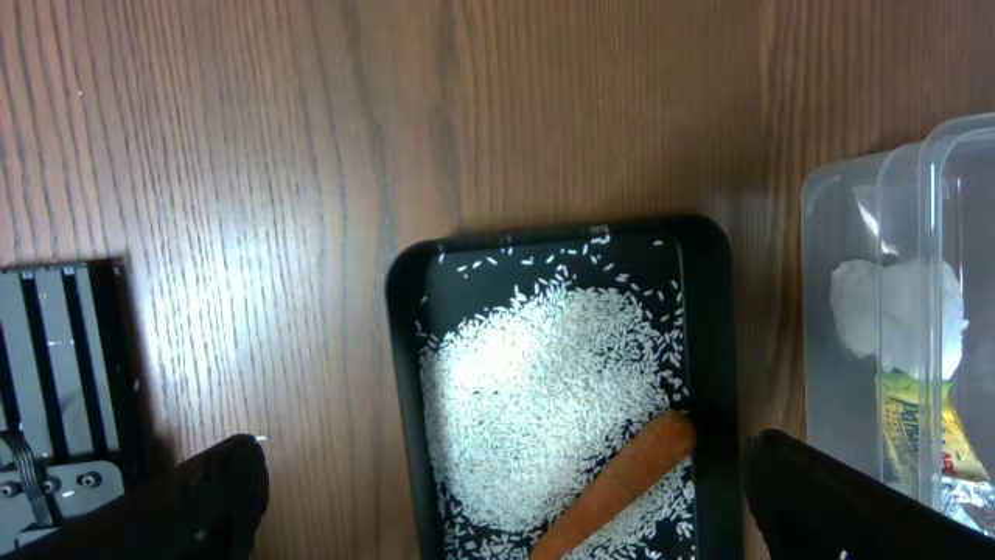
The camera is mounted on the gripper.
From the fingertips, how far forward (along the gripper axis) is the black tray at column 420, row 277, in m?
~0.196 metres

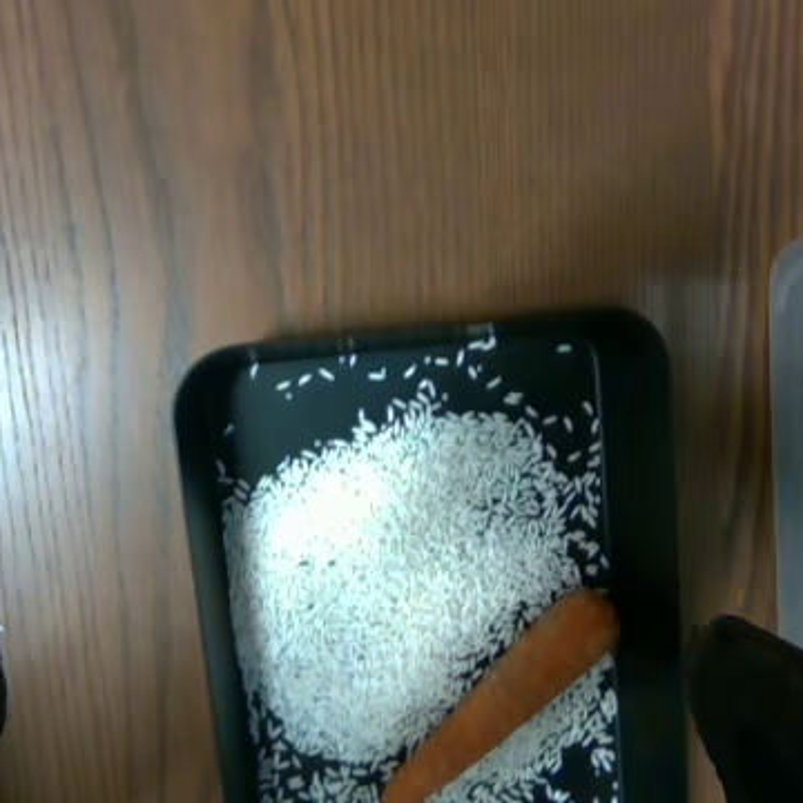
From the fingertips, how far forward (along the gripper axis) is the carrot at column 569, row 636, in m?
~0.155 metres

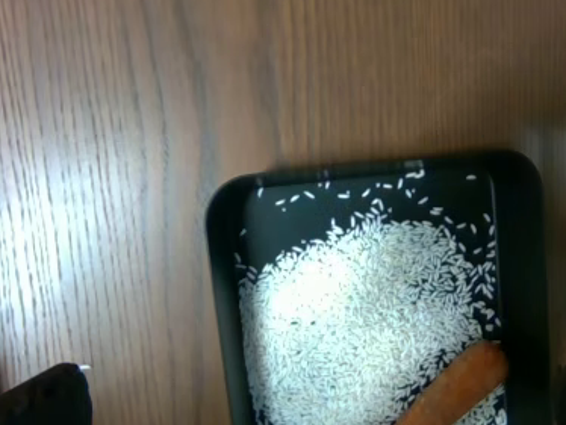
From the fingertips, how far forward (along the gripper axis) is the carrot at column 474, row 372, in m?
~0.157 metres

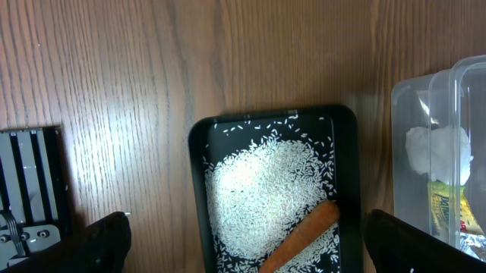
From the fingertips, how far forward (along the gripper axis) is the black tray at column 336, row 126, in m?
~0.212 metres

